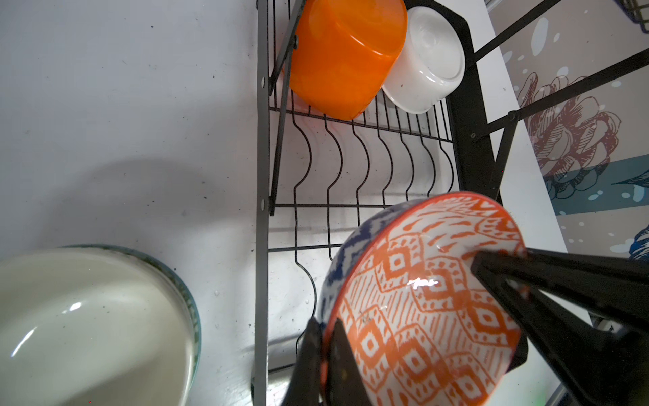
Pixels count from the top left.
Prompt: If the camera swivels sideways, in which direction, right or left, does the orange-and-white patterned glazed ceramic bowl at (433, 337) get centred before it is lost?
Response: right

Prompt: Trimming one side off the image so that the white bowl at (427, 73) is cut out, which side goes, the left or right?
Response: right

